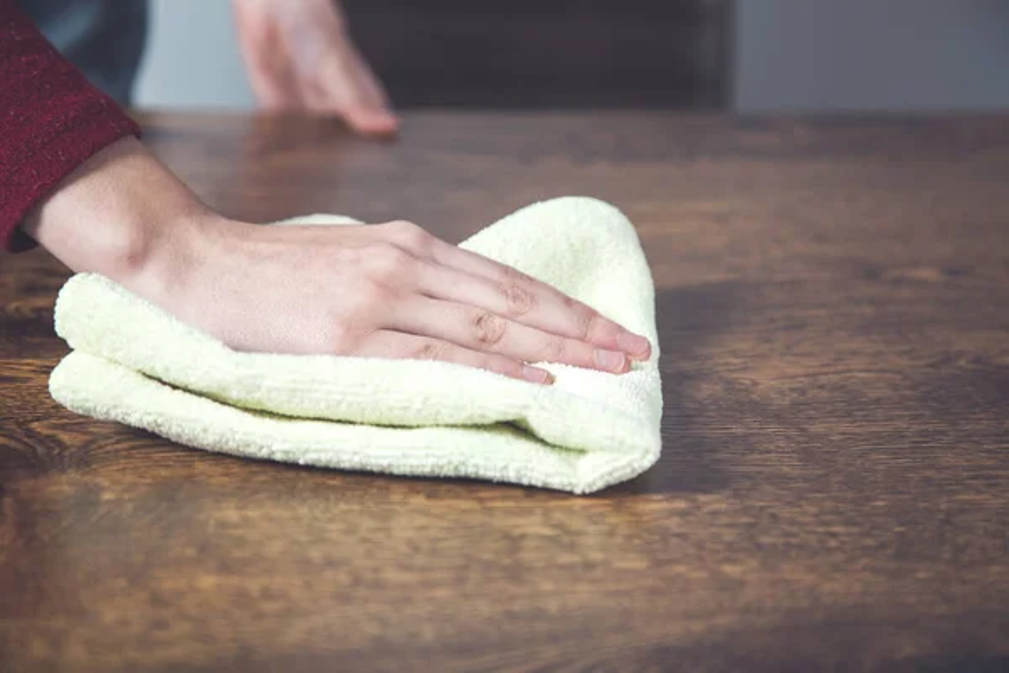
<question>The length of the folded towel is what?
1) 0.22 meters 2) 0.13 meters 3) 0.04 meters 4) 0.07 meters</question>
<answer>1</answer>
